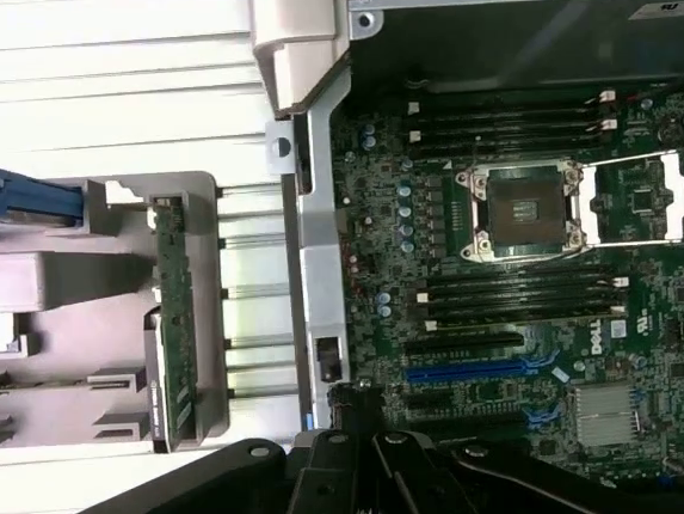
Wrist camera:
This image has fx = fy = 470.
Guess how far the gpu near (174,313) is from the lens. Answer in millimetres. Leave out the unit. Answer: 304
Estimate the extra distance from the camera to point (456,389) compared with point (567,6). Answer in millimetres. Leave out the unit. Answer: 138
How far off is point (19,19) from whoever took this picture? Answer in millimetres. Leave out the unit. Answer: 359
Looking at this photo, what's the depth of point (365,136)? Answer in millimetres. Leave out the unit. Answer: 350
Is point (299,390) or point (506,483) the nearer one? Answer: point (506,483)
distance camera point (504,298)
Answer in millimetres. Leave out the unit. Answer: 356
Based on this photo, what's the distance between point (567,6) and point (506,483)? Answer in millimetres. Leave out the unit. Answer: 217
